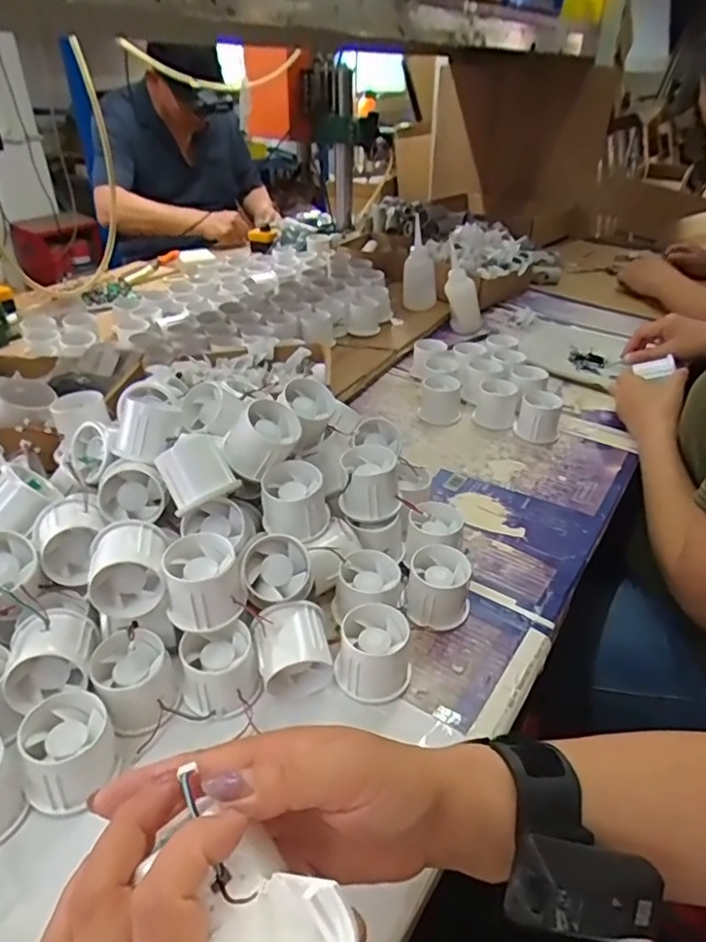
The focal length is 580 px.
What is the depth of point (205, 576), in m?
0.41
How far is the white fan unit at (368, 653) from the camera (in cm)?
44.5
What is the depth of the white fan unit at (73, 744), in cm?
37.9
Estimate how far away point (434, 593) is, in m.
0.47
